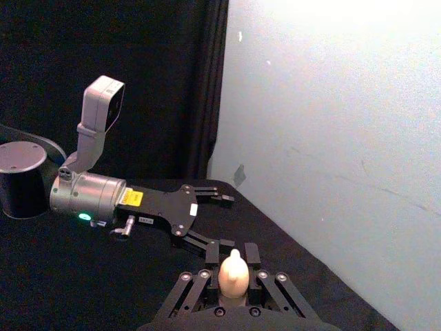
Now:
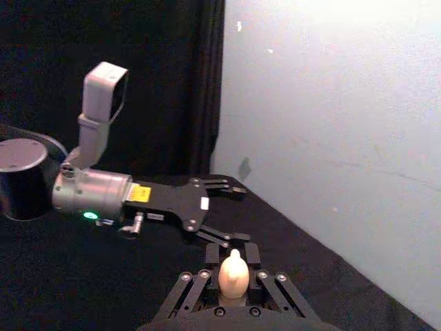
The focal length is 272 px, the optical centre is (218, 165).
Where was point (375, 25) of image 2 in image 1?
[365, 45]
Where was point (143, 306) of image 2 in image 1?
[131, 305]
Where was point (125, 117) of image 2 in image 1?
[126, 119]
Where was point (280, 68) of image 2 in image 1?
[277, 80]
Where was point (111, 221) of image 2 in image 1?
[105, 223]
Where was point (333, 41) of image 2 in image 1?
[326, 57]
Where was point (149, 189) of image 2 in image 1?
[141, 194]
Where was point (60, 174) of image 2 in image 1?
[58, 177]
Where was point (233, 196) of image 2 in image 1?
[223, 203]
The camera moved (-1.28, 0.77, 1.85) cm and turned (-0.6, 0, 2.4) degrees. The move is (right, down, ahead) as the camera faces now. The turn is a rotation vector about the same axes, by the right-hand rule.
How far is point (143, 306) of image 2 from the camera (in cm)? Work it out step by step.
Same point in image 1: (131, 305)
Lens distortion: small
With the camera's turn undone = (131, 305) rotated by (0.6, 0, -2.4) degrees = (137, 305)
Disparity in x = 137 − 143 = -6 px, too small to triangulate
Depth ≈ 33.3 cm
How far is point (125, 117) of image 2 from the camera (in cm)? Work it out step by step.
Same point in image 1: (126, 119)
Lens distortion: small
With the camera's turn undone = (126, 119) rotated by (0.6, 0, -2.4) degrees = (124, 120)
Disparity in y = 120 − 117 = 3 px, too small to triangulate
Depth ≈ 89.7 cm
